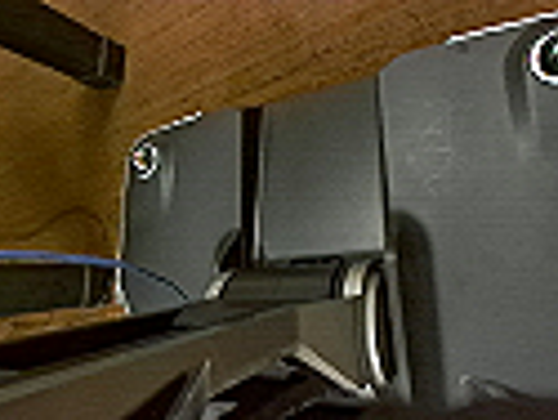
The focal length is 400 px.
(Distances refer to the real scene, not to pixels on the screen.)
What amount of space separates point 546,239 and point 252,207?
1.099 ft

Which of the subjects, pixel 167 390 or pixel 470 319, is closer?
pixel 167 390

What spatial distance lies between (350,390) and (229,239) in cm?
26.1

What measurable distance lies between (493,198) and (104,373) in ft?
1.237

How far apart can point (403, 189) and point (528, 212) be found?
11.6 cm

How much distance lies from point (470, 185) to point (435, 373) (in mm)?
185

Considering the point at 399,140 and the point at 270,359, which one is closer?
the point at 270,359

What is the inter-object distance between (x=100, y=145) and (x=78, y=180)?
0.335 ft

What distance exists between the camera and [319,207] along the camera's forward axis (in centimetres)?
51.6

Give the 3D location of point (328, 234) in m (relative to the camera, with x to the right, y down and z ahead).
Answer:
(0.061, 0.030, 0.499)

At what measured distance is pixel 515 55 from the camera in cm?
40.5

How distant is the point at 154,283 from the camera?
0.585m

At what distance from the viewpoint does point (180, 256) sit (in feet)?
1.862

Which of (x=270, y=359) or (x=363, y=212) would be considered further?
(x=363, y=212)

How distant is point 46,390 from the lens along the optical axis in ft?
0.413

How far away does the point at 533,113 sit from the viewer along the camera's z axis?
0.392 metres

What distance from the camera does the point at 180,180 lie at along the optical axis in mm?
597

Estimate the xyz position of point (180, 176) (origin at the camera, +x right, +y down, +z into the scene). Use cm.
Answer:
(-14.6, -5.0, 59.8)

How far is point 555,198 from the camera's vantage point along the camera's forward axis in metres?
0.375

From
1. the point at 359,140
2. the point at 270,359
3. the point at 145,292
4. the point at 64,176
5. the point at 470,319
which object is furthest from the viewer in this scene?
the point at 64,176

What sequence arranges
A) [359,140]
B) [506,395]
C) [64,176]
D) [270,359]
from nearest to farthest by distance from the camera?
[270,359] < [506,395] < [359,140] < [64,176]

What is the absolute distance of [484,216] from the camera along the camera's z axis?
15.55 inches

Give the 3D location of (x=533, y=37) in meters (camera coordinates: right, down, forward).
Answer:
(0.250, -0.170, 0.398)
